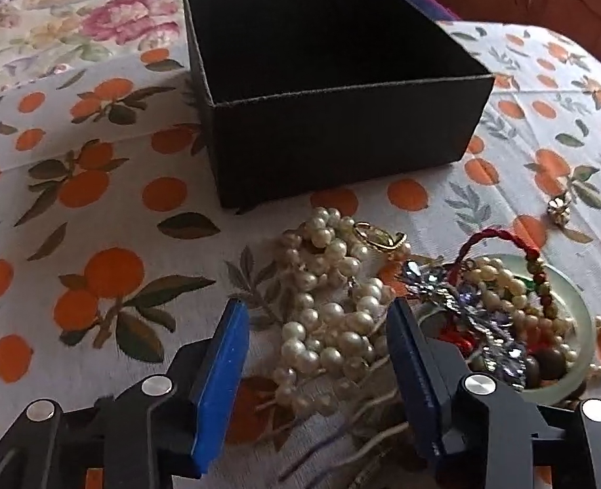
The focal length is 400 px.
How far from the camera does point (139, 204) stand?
175 millimetres

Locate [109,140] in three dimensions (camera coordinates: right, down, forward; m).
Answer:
(-0.105, -0.054, 0.198)

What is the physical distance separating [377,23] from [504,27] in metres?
0.195

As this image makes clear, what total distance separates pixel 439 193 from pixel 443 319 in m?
0.082

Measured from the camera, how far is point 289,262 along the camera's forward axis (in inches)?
6.27

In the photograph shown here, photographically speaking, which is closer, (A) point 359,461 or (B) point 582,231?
(A) point 359,461

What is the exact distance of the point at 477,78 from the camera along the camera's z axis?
5.97 inches

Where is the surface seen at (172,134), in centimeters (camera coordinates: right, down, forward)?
(-6.9, -5.7, 20.2)

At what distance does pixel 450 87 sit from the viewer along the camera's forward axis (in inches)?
5.99

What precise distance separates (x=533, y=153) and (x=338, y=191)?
0.132 metres

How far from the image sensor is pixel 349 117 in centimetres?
15.0

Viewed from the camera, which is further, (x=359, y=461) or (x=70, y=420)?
(x=359, y=461)

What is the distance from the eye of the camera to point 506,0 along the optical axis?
46.65 inches

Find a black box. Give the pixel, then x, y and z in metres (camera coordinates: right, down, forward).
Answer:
(340, 90), at (0.014, -0.055, 0.137)

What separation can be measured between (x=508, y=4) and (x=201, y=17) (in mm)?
1504

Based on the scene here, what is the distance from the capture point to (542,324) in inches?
5.33

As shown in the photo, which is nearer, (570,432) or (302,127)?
(570,432)

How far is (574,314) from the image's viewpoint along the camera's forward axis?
13.4 cm
